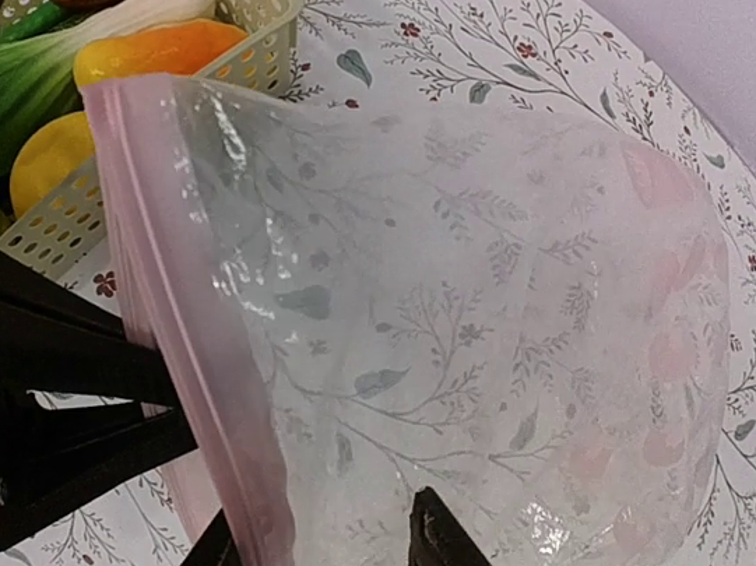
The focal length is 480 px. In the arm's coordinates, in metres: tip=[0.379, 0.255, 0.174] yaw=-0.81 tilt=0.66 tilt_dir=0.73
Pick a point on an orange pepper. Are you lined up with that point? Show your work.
Orange pepper: pixel (185, 48)
Where the gripper would land if lowered straight down: (323, 424)
Gap right in the picture ≈ -0.071 m
Gap up in the picture ≈ 0.196 m
Picture right, in the arm's axes = (cos(yaw), sin(yaw)) = (cos(-0.81), sin(-0.81)) = (0.689, -0.724)
Picture up, in the arm's axes = (-sin(yaw), cos(yaw)) = (0.724, 0.689)
Move = gap right · picture right + gap up · picture up = -0.071 · (0.689, -0.724) + 0.196 · (0.724, 0.689) = (0.093, 0.186) m
Goal = tip + move = (0.379, 0.255) + (0.093, 0.186) = (0.472, 0.441) m
Distance to move = √(0.093² + 0.186²) = 0.208 m
Lined up (within 0.02 m)? 0.208 ≥ 0.02, so no
